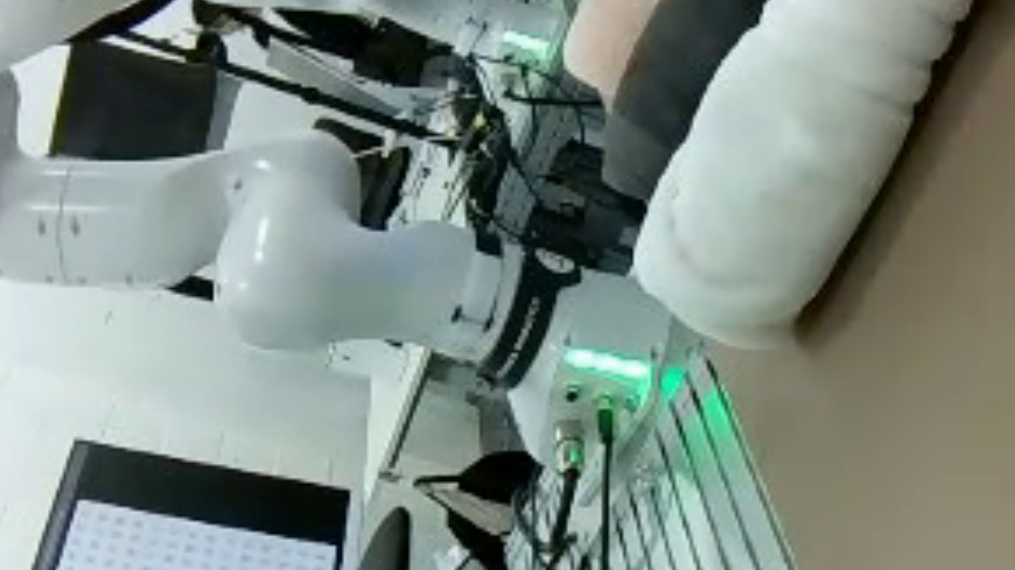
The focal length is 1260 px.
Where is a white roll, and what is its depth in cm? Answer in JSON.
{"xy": [796, 131], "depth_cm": 51.1}
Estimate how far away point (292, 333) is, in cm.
100.2
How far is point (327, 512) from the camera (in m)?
1.486
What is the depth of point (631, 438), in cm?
112.7
